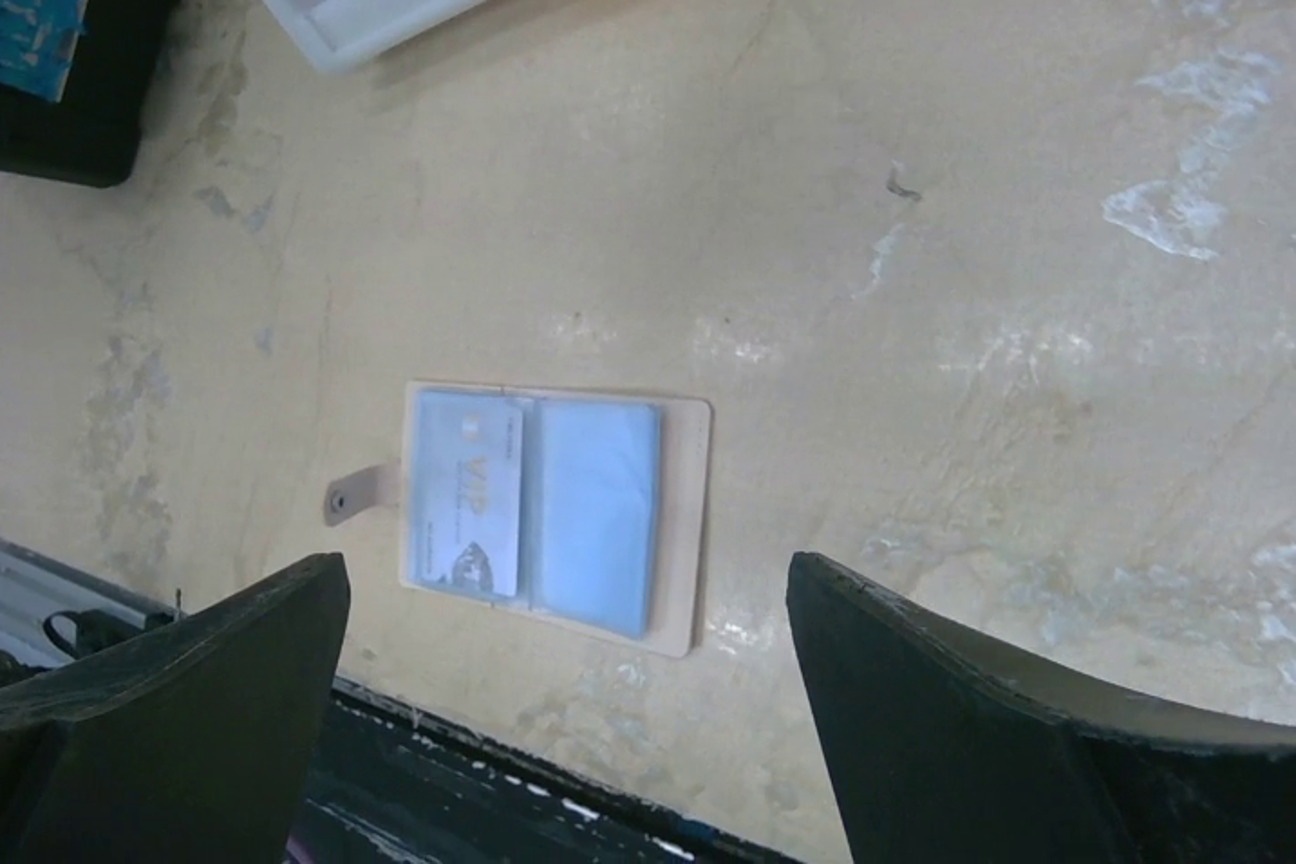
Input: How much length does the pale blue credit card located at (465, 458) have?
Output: 95 millimetres
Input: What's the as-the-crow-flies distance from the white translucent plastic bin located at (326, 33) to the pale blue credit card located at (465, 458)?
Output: 207 millimetres
